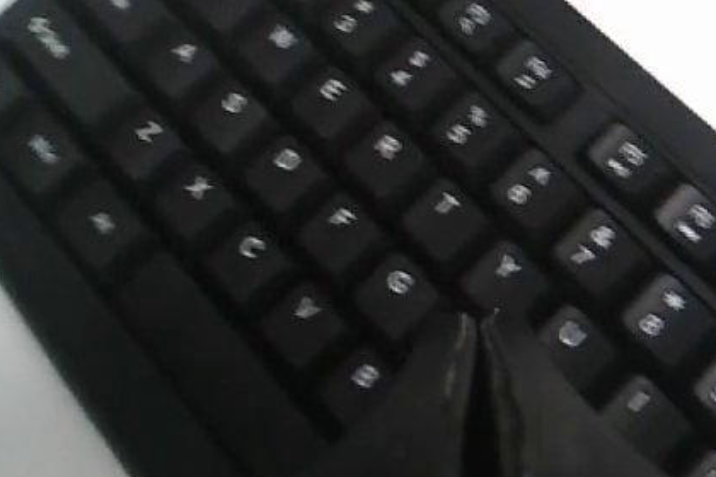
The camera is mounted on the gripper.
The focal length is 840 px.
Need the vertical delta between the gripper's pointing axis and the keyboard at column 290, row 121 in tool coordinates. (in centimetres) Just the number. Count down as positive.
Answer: -1.9
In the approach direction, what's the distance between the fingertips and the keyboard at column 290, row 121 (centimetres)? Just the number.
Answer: 8.7
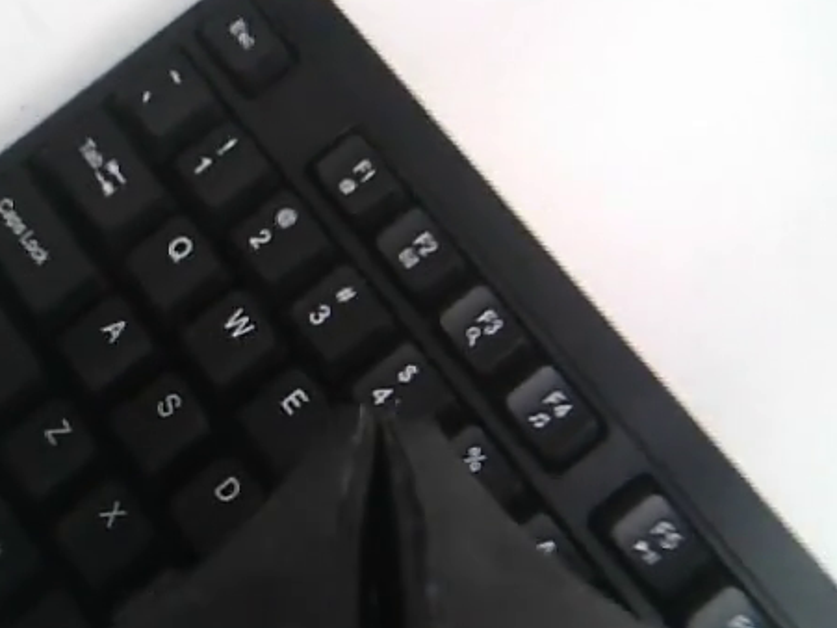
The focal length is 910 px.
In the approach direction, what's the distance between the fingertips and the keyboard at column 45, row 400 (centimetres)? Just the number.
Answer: 5.3
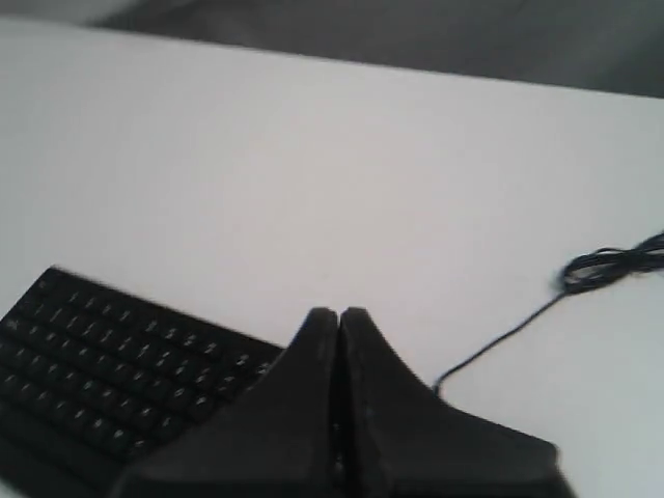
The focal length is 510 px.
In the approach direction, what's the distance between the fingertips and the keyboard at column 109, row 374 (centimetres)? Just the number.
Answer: 21.9
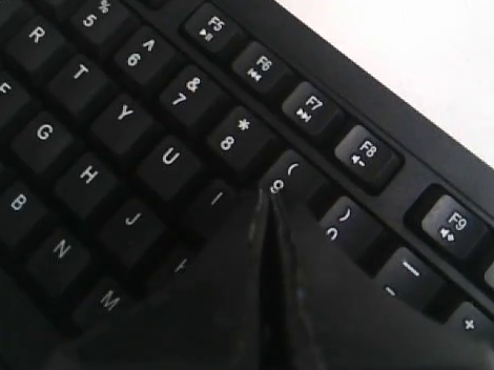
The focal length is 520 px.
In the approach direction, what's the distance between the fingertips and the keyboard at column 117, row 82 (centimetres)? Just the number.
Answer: 4.6
